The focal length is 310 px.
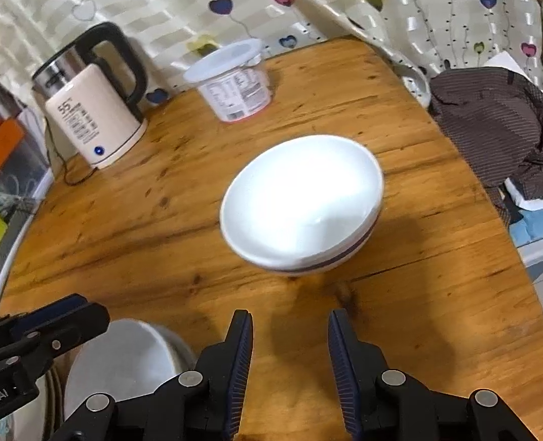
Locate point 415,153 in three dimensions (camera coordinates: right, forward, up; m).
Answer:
(0.136, 0.270, 0.065)

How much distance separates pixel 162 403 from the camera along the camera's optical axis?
65 millimetres

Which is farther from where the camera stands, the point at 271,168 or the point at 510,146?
the point at 510,146

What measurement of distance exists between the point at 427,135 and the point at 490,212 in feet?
0.364

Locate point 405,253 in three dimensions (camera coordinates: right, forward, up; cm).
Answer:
(9.8, 21.2, -2.3)

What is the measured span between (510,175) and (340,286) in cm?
49.8

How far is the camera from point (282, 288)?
23.4cm

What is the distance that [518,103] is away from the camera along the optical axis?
0.437 m

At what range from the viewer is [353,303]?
20.5 cm

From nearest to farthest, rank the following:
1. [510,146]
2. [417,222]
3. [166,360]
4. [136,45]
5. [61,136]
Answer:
[166,360] → [417,222] → [510,146] → [136,45] → [61,136]

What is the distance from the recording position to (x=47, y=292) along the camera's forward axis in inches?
14.34

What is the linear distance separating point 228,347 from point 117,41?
0.543m

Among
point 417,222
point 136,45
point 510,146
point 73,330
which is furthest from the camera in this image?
point 136,45

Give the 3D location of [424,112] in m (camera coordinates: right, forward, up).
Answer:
(0.168, 0.303, 0.123)

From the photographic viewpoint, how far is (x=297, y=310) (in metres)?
0.218

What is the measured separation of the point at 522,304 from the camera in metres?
0.152

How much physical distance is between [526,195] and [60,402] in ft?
2.601

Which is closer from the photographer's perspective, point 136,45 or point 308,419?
point 308,419

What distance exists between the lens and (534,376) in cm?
12.1

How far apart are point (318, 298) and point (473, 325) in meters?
0.111

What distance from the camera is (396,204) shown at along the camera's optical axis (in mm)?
243

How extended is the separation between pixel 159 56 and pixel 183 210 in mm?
395
